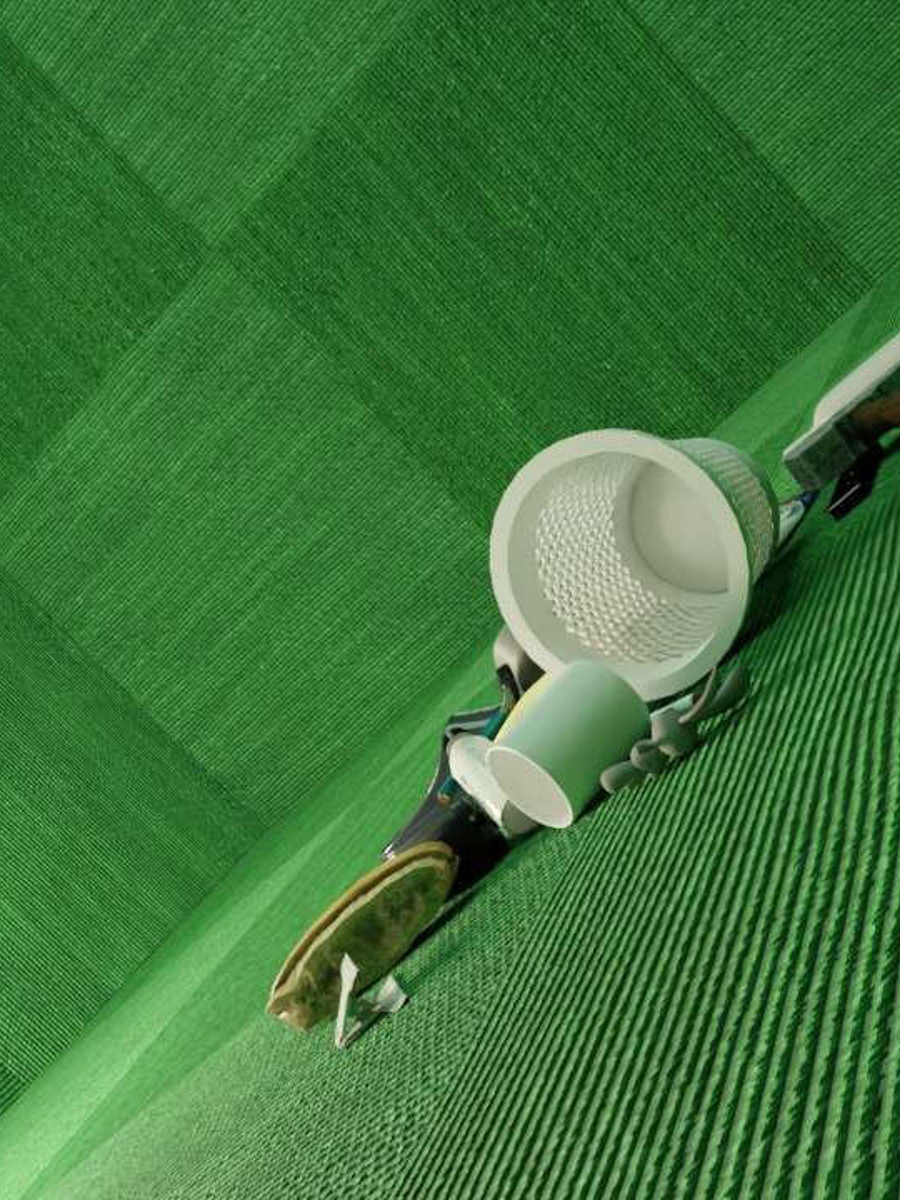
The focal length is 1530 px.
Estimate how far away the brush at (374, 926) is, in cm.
110.0
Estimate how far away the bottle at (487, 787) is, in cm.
113.1
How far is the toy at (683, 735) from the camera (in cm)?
92.2
